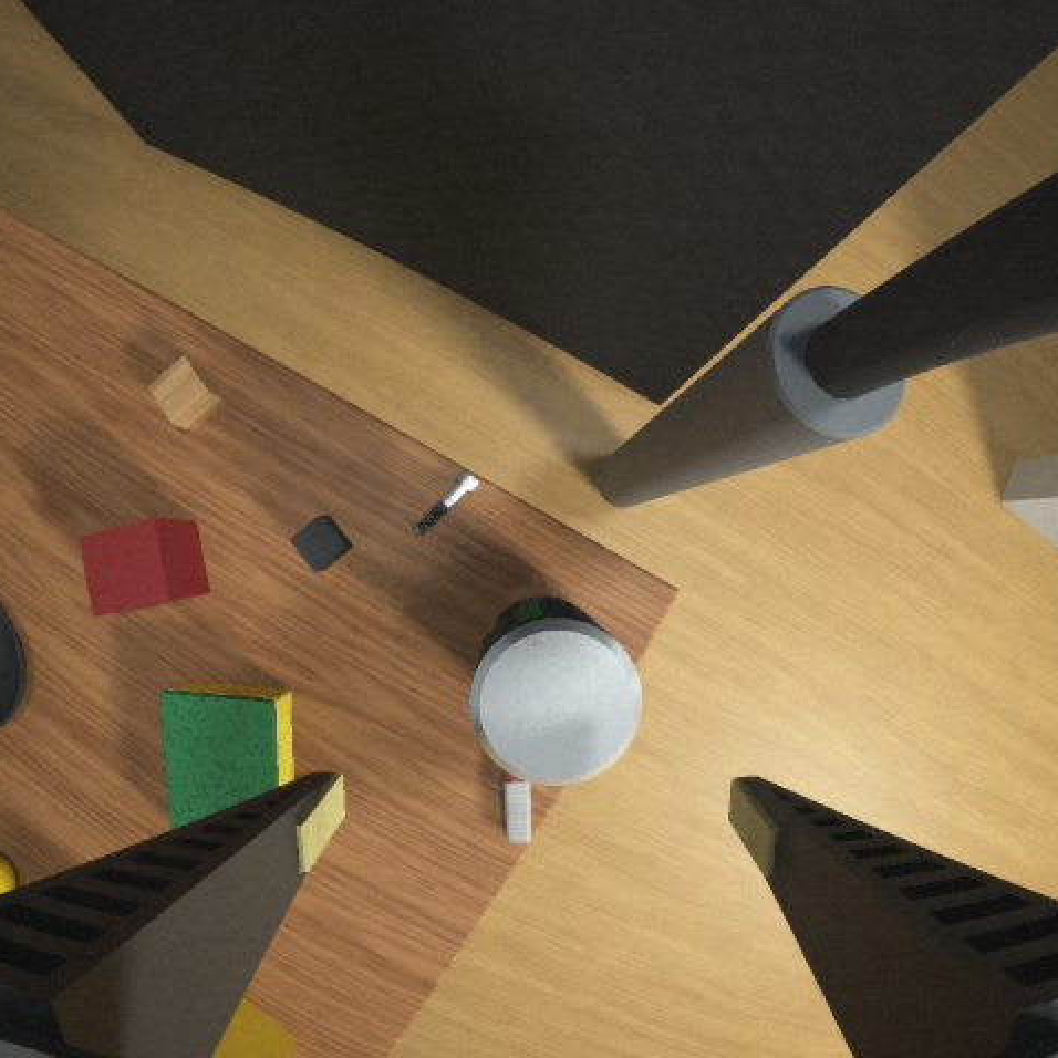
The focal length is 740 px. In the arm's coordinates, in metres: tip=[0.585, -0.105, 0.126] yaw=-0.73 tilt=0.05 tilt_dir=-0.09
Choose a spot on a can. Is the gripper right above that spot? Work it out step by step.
Can: at (554, 693)
Spot straight below the gripper: (525, 697)
Error right in the picture: about 0.011 m
Error up in the picture: about 0.002 m
Picture right, in the arm's axes = (cos(yaw), sin(yaw)) = (cos(-0.73), sin(-0.73)) = (0.745, -0.667)
Picture up, in the arm's axes = (-sin(yaw), cos(yaw)) = (0.667, 0.745)
Move = error right * picture right + error up * picture up = 0.011 * (0.745, -0.667) + 0.002 * (0.667, 0.745) = (0.010, -0.006) m
Goal = tip + move = (0.585, -0.105) + (0.010, -0.006) = (0.595, -0.111) m
Distance to move = sqrt(0.010^2 + (-0.006)^2) = 0.012 m
Lined up (within 0.02 m)? 0.012 < 0.02, so yes
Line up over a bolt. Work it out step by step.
Bolt: at (448, 501)
Spot straight below the gripper: (525, 697)
Error right in the picture: about -0.039 m
Error up in the picture: about 0.079 m
Picture right, in the arm's axes = (cos(yaw), sin(yaw)) = (cos(-0.73), sin(-0.73)) = (0.745, -0.667)
Picture up, in the arm's axes = (-sin(yaw), cos(yaw)) = (0.667, 0.745)
Move = error right * picture right + error up * picture up = -0.039 * (0.745, -0.667) + 0.079 * (0.667, 0.745) = (0.024, 0.085) m
Goal = tip + move = (0.585, -0.105) + (0.024, 0.085) = (0.609, -0.020) m
Distance to move = sqrt(0.024^2 + 0.085^2) = 0.088 m
Lined up before moving (within 0.02 m)? 0.088 >= 0.02, so no
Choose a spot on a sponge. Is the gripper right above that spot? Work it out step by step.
Sponge: at (222, 747)
Spot straight below the gripper: (525, 697)
Error right in the picture: about -0.157 m
Error up in the picture: about -0.051 m
Picture right, in the arm's axes = (cos(yaw), sin(yaw)) = (cos(-0.73), sin(-0.73)) = (0.745, -0.667)
Picture up, in the arm's axes = (-sin(yaw), cos(yaw)) = (0.667, 0.745)
Move = error right * picture right + error up * picture up = -0.157 * (0.745, -0.667) + (-0.051) * (0.667, 0.745) = (-0.151, 0.067) m
Goal = tip + move = (0.585, -0.105) + (-0.151, 0.067) = (0.434, -0.038) m
Distance to move = sqrt((-0.151)^2 + 0.067^2) = 0.165 m
Lined up (within 0.02 m)? 0.165 >= 0.02, so no
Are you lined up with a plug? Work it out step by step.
Plug: at (516, 808)
Spot straight below the gripper: (525, 697)
Error right in the picture: about -0.003 m
Error up in the picture: about -0.086 m
Picture right, in the arm's axes = (cos(yaw), sin(yaw)) = (cos(-0.73), sin(-0.73)) = (0.745, -0.667)
Picture up, in the arm's axes = (-sin(yaw), cos(yaw)) = (0.667, 0.745)
Move = error right * picture right + error up * picture up = -0.003 * (0.745, -0.667) + (-0.086) * (0.667, 0.745) = (-0.060, -0.062) m
Goal = tip + move = (0.585, -0.105) + (-0.060, -0.062) = (0.525, -0.167) m
Distance to move = sqrt((-0.060)^2 + (-0.062)^2) = 0.086 m
Lined up (within 0.02 m)? 0.086 >= 0.02, so no
